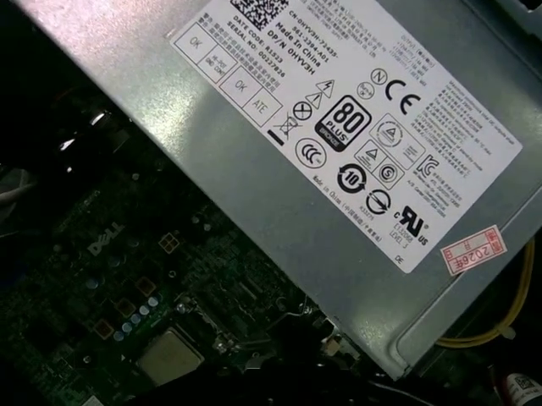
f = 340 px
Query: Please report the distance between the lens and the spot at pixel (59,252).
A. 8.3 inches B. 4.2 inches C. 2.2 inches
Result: A
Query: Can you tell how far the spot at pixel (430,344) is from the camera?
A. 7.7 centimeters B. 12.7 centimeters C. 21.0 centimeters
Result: A
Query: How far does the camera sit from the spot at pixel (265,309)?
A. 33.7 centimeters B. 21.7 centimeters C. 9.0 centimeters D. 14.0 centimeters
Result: B
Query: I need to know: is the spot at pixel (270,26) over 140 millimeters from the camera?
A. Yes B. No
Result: B
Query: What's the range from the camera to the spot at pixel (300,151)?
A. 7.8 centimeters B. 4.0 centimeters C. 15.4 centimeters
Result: A
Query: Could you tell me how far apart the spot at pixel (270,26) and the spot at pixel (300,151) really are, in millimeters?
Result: 30 millimeters
